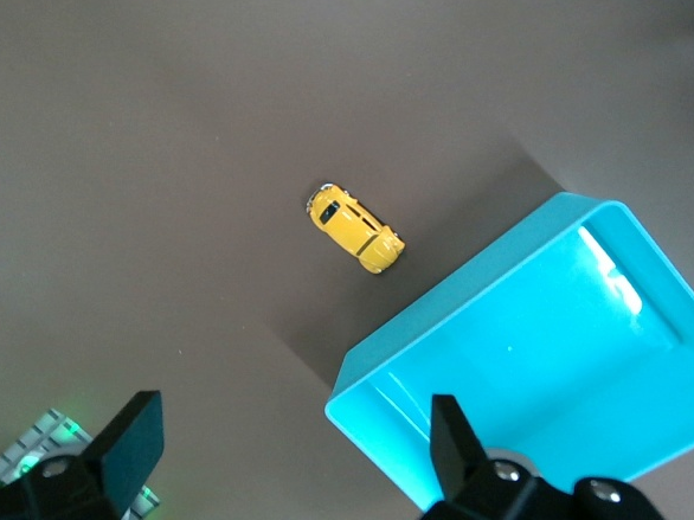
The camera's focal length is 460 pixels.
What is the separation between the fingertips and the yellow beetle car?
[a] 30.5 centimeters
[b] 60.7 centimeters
a

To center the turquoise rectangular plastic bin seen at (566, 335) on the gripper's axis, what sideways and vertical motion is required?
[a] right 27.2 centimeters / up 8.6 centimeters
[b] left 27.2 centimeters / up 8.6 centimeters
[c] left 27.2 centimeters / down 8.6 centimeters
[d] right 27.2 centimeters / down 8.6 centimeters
d

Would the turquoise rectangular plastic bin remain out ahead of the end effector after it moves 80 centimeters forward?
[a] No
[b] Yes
a

